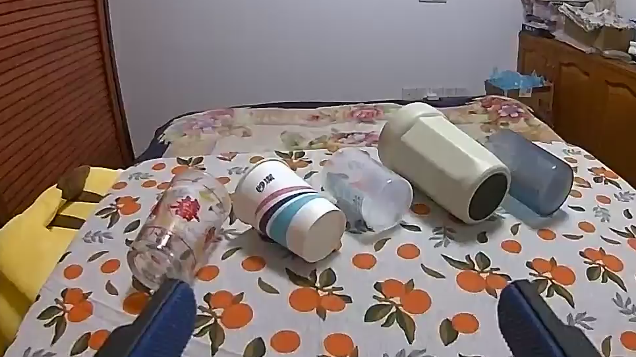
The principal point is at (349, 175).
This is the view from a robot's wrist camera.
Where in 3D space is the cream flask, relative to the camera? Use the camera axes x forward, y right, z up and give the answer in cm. (38.9, 9.0, 0.9)
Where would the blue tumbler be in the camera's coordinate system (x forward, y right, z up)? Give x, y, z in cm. (39.3, 19.4, -0.3)
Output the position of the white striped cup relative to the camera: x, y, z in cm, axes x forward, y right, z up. (33.2, -5.2, -3.0)
